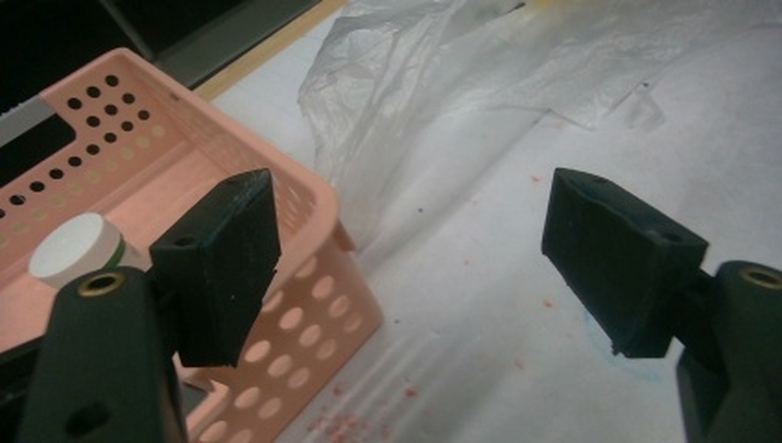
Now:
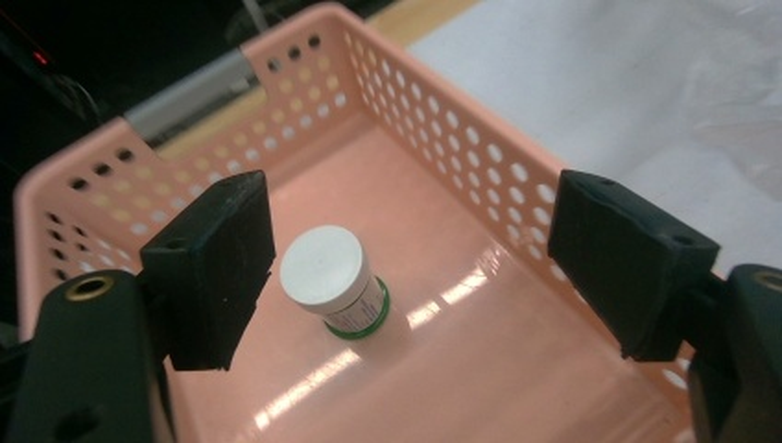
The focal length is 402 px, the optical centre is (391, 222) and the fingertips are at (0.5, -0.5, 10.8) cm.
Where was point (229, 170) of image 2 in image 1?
[51, 205]
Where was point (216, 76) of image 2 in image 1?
[14, 118]
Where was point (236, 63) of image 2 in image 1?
[33, 105]
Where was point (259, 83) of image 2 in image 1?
[64, 121]
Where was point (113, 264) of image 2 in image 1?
out of view
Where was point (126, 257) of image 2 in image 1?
out of view
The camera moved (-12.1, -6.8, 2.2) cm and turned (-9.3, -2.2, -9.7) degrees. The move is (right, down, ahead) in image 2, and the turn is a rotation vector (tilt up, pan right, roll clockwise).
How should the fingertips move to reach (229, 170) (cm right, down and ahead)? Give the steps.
Match in image 1: (51, 205)
Lens distortion: small
Corrected for the turn = (51, 205) rotated by (9.3, 2.2, 9.7) degrees = (80, 84)
Shift in x = 80 - 229 = -149 px
Pixels from centre = 80 - 391 = -311 px
Depth = (focal length * move right - pixels from centre * move ahead) / shift = (402 * (-12.1) - (-311) * 2.2) / (-149) = (-4864.2 - (-684.2)) / (-149) = -4180 / (-149) = 28.1 cm
Right of the camera = (x - centre x) * depth / focal length = (229 - 391) * 28.1 / 402 = -11.3 cm
Down from the camera = (y - centre y) * depth / focal length = (170 - 222) * 28.1 / 402 = -3.6 cm
From the fingertips = (right, down, depth) - fingertips = (-11.3, -3.6, 28.1) - (0.5, -0.5, 10.8) = (-11.8, -3.1, 17.3) cm
Between the fingers? no
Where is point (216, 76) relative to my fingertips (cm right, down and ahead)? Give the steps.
Match in image 1: (14, 118)
Lens distortion: small
Corrected for the turn = (14, 118) rotated by (9.3, 2.2, 9.7) degrees = (46, -15)
Shift in x = 46 - 216 = -170 px
Pixels from centre = 46 - 391 = -345 px
Depth = (focal length * move right - pixels from centre * move ahead) / shift = (402 * (-12.1) - (-345) * 2.2) / (-170) = (-4864.2 - (-759)) / (-170) = -4105.2 / (-170) = 24.1 cm
Right of the camera = (x - centre x) * depth / focal length = (216 - 391) * 24.1 / 402 = -10.5 cm
Down from the camera = (y - centre y) * depth / focal length = (76 - 222) * 24.1 / 402 = -8.8 cm
From the fingertips = (right, down, depth) - fingertips = (-10.5, -8.8, 24.1) - (0.5, -0.5, 10.8) = (-11.0, -8.3, 13.3) cm
Between the fingers? no
